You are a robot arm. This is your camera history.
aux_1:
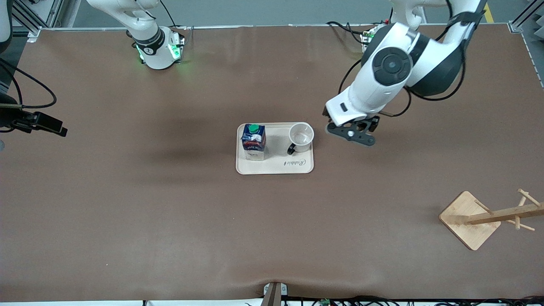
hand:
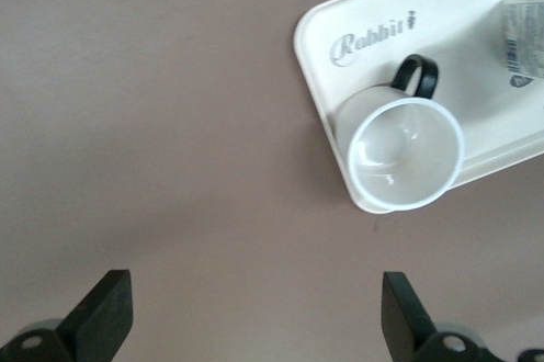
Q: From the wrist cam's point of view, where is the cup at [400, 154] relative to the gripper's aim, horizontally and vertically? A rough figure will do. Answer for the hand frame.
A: right by 5 inches; up by 1 inch
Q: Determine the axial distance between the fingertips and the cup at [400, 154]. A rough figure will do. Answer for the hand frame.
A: 11 inches
